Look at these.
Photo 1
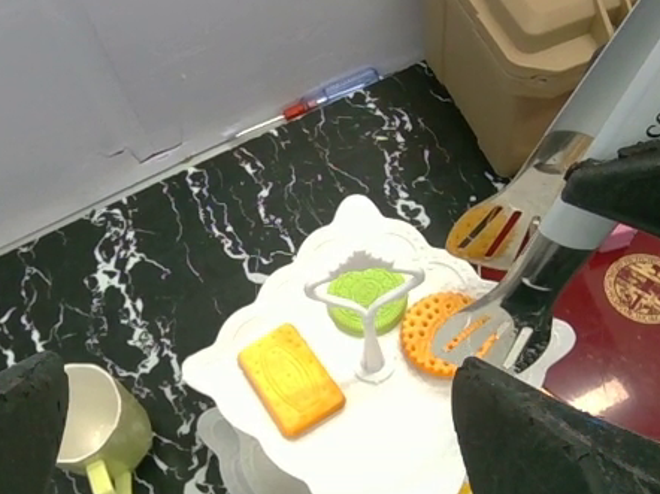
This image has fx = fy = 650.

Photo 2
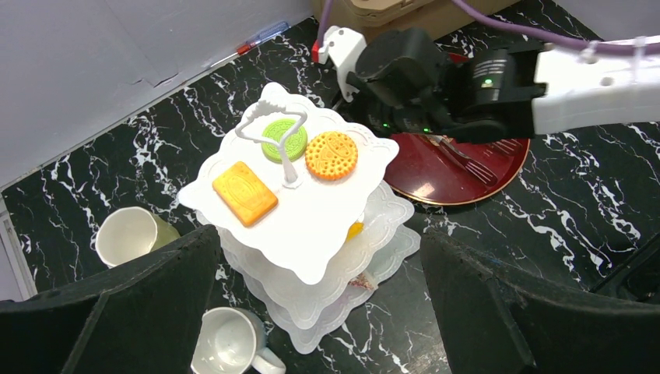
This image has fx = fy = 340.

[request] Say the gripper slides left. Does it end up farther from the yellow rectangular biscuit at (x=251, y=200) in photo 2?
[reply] No
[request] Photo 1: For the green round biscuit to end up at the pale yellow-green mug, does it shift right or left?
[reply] left
